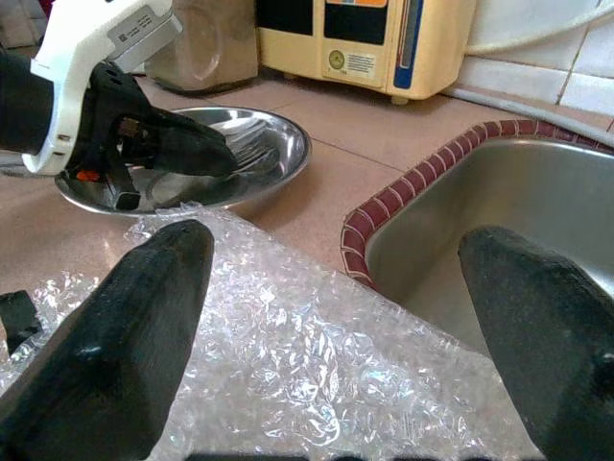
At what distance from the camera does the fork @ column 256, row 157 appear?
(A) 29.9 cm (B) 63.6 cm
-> A
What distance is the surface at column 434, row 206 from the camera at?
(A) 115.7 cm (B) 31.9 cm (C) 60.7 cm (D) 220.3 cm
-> B
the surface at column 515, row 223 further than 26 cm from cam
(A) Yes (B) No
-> A
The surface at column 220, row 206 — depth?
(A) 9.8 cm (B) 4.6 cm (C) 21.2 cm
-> C
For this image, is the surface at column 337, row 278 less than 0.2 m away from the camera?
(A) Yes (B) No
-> A
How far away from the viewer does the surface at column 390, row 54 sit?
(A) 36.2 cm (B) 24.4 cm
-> A
